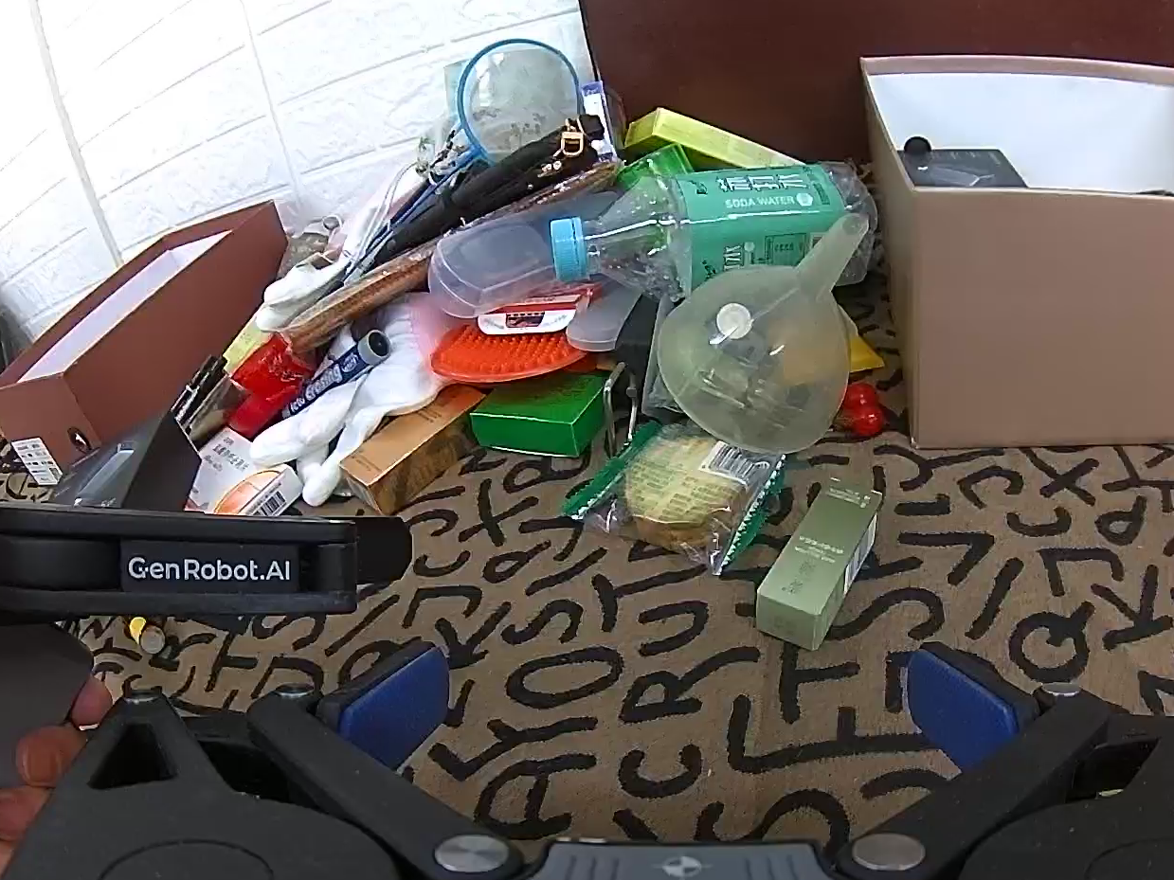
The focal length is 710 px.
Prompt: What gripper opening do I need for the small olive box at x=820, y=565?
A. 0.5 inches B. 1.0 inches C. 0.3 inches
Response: B.

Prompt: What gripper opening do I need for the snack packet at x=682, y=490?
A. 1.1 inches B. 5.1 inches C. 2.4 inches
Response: C.

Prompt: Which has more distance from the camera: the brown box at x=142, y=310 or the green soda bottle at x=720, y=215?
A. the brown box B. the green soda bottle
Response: A.

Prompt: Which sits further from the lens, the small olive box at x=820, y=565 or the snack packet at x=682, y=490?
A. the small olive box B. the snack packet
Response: B.

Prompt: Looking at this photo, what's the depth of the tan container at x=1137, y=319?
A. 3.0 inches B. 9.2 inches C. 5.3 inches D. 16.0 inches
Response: B.

